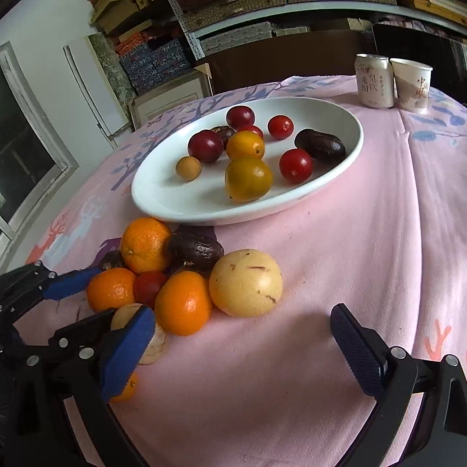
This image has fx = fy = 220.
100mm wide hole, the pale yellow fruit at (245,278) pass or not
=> Yes.
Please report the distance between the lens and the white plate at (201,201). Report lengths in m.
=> 0.203m.
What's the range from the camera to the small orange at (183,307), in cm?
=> 11.9cm.
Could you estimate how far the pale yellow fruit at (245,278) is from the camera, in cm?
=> 11.6cm.
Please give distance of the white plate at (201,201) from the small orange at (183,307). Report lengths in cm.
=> 11.4cm.
